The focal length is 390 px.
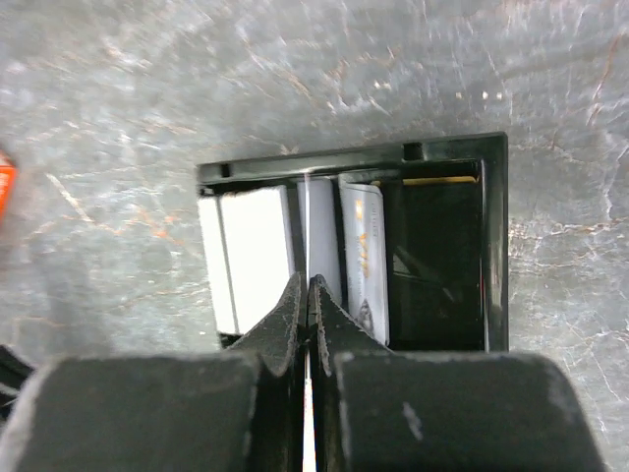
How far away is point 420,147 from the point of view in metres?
0.154

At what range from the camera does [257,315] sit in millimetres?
227

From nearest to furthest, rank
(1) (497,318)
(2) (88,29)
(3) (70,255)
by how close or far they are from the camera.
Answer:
(1) (497,318), (2) (88,29), (3) (70,255)

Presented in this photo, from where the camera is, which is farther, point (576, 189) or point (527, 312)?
point (527, 312)

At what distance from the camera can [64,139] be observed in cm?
33.4

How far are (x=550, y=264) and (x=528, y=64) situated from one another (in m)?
0.109

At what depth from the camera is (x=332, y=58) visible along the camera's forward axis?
0.779 ft

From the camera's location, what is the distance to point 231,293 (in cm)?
23.0

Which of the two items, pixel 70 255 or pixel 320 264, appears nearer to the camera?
pixel 320 264

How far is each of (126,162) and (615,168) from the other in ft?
1.086

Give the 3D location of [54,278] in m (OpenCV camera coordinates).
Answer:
(-0.253, 0.041, 0.374)

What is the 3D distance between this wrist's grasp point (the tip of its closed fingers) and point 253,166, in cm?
6.8

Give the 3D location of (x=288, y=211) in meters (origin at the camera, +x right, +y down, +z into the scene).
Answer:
(-0.013, -0.014, 0.211)

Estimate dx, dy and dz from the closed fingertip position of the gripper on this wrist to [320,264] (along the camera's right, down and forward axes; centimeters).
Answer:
(0.7, -0.2, 7.9)

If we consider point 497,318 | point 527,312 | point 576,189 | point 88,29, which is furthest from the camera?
point 88,29

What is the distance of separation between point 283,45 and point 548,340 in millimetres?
243

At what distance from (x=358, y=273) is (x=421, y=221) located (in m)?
0.048

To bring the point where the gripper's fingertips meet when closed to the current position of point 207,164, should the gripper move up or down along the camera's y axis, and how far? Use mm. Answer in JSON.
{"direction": "up", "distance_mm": 54}

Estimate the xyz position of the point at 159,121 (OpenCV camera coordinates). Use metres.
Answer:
(-0.117, -0.089, 0.294)

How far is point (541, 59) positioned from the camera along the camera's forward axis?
199mm

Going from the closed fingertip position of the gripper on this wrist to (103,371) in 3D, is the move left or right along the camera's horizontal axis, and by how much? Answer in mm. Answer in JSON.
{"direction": "left", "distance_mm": 16}

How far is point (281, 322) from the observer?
9.7 cm

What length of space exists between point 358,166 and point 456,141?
4.1 cm

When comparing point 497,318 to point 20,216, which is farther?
point 20,216

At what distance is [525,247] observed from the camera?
21.8 cm

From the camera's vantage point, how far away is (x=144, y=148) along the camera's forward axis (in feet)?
0.996

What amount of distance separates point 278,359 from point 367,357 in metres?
0.042
